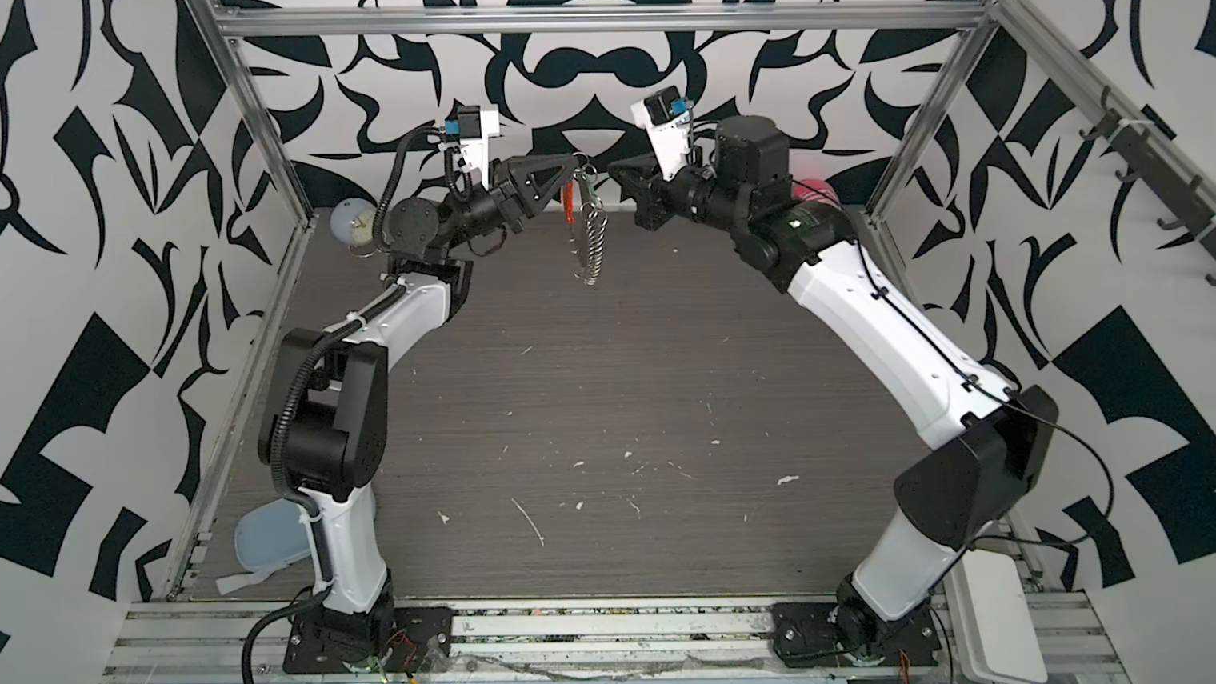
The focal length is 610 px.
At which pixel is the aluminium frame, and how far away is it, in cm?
(229, 23), 95.6 cm
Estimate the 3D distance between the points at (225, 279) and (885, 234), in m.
1.27
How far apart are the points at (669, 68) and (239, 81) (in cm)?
73.3
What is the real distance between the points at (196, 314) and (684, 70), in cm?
88.9
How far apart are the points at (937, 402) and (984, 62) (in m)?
0.80
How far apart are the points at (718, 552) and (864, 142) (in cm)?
80.1
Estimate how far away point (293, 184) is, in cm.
120.8
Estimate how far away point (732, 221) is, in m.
0.59
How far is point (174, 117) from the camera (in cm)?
89.7
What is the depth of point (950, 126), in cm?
106.7
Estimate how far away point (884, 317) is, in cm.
51.2
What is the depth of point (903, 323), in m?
0.50
